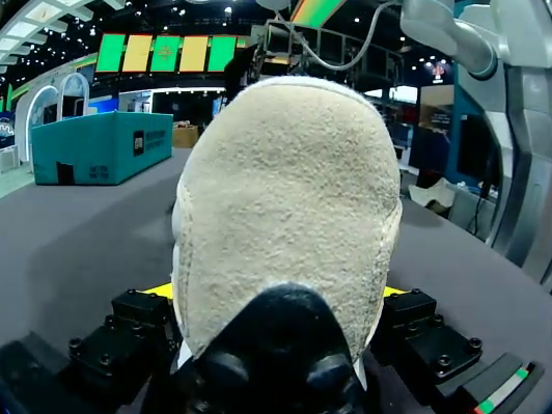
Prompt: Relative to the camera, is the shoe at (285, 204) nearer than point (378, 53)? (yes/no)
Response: Yes.

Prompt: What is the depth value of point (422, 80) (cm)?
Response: Approx. 292.0 centimeters.

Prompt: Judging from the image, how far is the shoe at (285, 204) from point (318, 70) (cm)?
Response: Approx. 265.3 centimeters.

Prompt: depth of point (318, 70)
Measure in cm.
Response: Approx. 213.8 centimeters.

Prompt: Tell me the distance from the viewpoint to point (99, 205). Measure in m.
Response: Approx. 0.248 meters.

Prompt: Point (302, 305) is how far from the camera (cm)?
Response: Approx. 4.4 centimeters.

